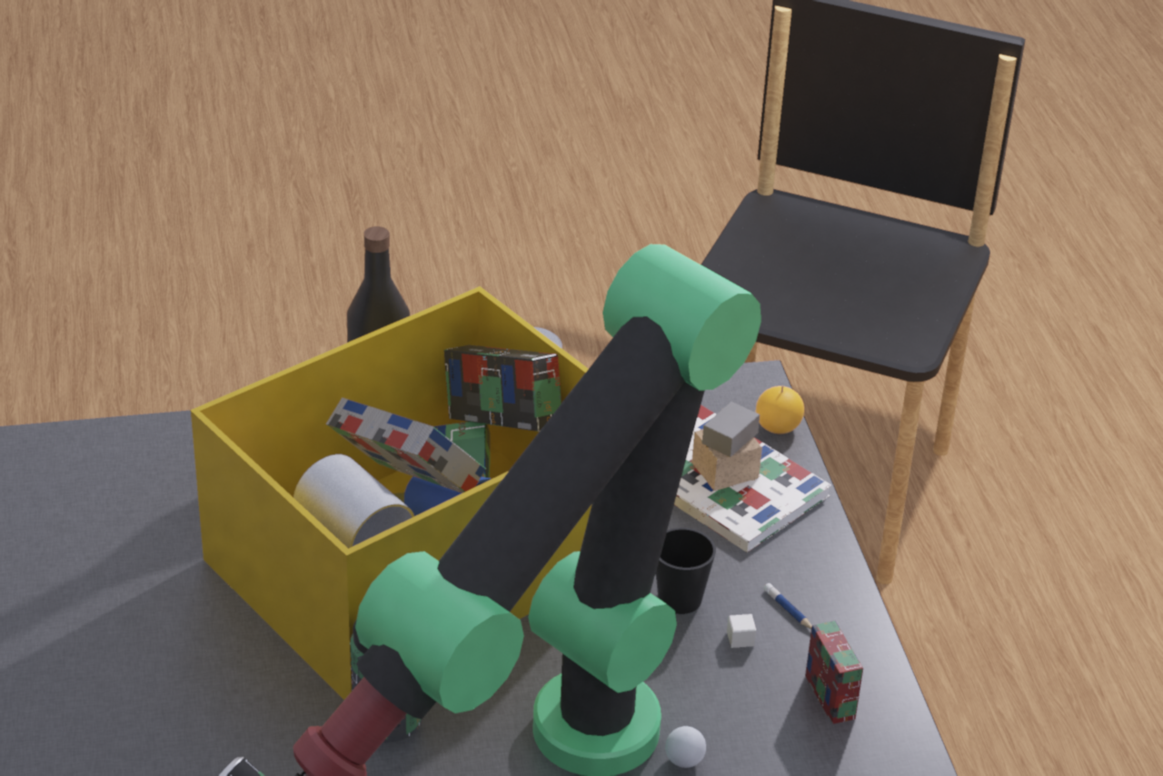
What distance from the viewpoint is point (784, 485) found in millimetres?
2747

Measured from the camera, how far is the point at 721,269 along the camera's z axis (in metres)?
3.786

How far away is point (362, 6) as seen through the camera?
5.429 metres

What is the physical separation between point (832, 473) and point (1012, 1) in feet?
6.368

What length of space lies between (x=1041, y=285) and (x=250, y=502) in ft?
8.262

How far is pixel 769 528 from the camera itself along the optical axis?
2.691 meters

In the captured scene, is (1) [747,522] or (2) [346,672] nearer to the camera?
(2) [346,672]

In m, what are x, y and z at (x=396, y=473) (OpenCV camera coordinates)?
(-0.225, 0.104, 2.761)

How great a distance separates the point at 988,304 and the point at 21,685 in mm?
2563

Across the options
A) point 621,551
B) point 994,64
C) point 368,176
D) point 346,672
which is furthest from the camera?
point 368,176

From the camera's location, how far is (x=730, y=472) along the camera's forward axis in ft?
8.945

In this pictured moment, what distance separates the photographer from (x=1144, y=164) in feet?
16.354

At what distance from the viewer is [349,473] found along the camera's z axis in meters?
2.428

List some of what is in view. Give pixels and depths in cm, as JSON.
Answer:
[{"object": "box", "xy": [730, 429], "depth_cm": 270.4}, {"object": "ball", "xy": [685, 747], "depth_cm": 237.2}]

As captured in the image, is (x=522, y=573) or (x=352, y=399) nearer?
(x=522, y=573)

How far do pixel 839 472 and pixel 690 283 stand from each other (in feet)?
6.607

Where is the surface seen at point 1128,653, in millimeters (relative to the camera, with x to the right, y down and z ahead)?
(905, 439, 3752)

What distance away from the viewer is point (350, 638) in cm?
238.8
